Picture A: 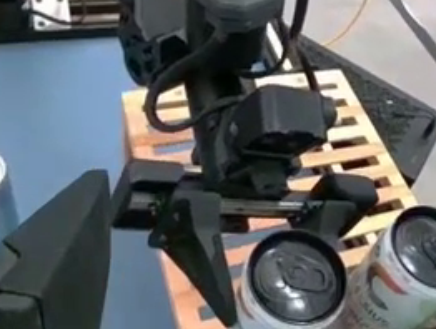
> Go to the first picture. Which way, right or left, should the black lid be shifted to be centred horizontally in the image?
Left.
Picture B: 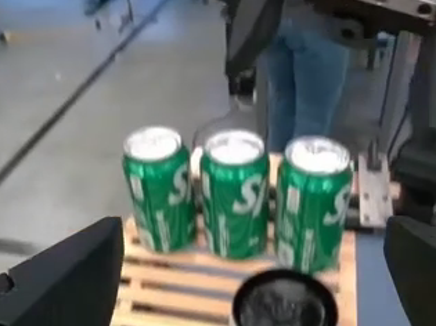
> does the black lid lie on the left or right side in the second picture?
Right.
